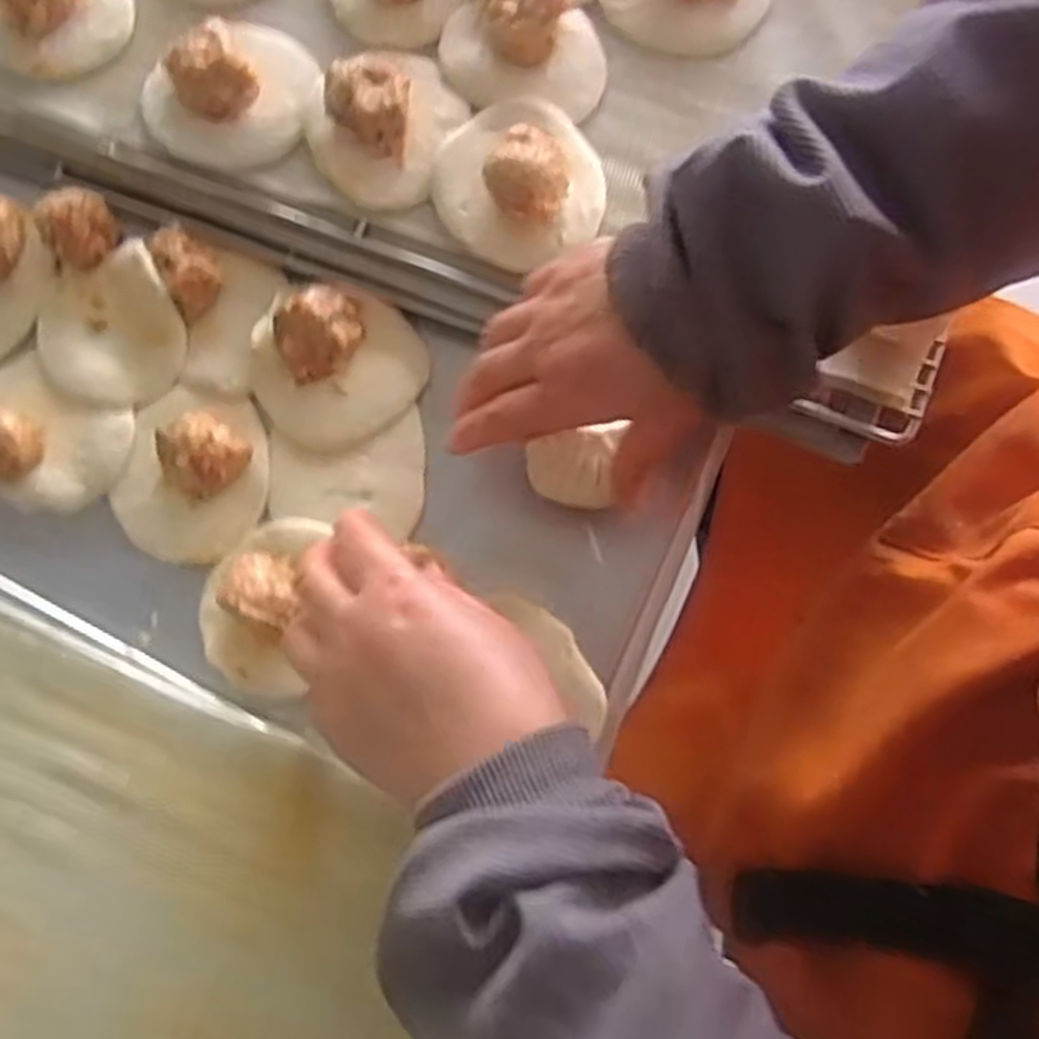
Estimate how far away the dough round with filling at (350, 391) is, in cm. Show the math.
Edge pixels: (249, 370), (429, 370)
Physical size ~ 9.3 cm
Apparent size = 429 - 249 = 180 px
Focal length ~ 980 px
Distance = focal length * physical size / apparent size = 980 * 9.3 / 180 = 50.6 cm
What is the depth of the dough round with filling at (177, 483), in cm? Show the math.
Edge pixels: (185, 386), (185, 565)
Physical size ~ 9.1 cm
Apparent size = 565 - 386 = 179 px
Distance = focal length * physical size / apparent size = 980 * 9.1 / 179 = 49.8 cm
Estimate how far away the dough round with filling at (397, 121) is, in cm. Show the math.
Edge pixels: (307, 116), (469, 116)
Physical size ~ 8.4 cm
Apparent size = 469 - 307 = 162 px
Distance = focal length * physical size / apparent size = 980 * 8.4 / 162 = 50.8 cm
